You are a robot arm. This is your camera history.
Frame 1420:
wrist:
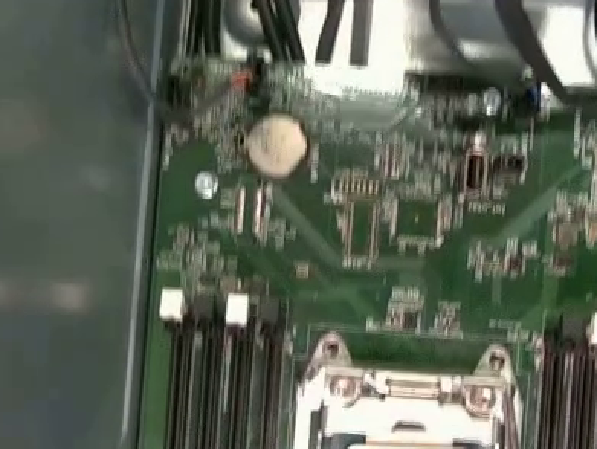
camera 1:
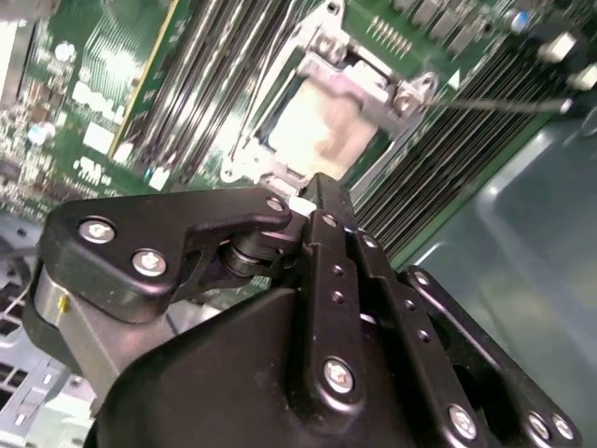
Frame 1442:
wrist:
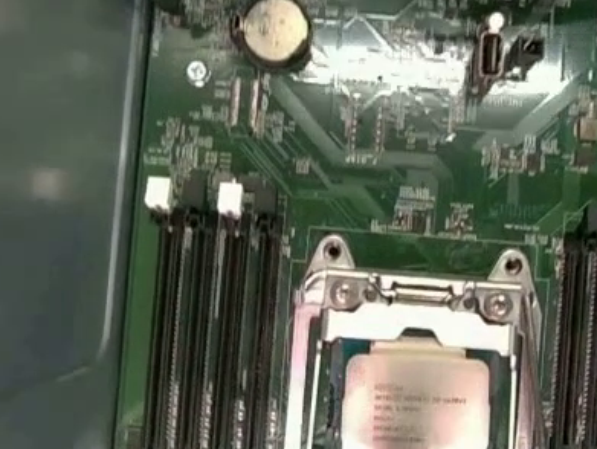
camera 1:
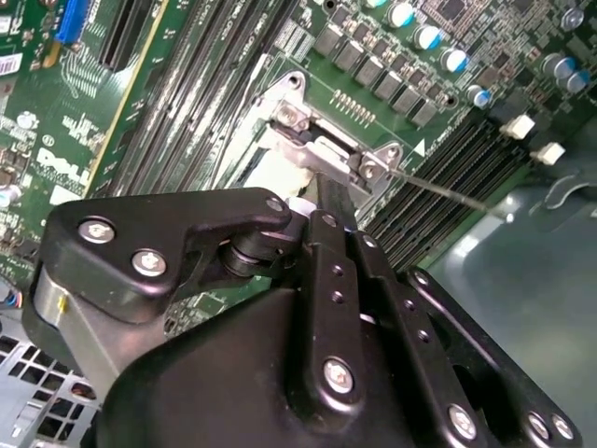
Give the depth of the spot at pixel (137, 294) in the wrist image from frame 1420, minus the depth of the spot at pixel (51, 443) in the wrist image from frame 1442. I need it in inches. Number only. 1.8
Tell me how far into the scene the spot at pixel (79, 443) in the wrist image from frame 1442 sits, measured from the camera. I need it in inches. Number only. 6.9
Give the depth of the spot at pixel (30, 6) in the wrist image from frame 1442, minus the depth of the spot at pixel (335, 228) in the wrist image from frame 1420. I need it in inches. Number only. -2.7
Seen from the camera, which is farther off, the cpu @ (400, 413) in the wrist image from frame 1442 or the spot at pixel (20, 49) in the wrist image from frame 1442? cpu @ (400, 413) in the wrist image from frame 1442
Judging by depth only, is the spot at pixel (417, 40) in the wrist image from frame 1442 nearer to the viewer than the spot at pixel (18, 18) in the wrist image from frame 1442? No
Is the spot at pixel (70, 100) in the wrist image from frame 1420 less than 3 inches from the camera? No
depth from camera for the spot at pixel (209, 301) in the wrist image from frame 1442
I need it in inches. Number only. 7.4
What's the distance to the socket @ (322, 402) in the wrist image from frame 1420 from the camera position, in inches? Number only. 7.8
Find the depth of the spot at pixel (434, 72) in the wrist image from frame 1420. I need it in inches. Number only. 8.1
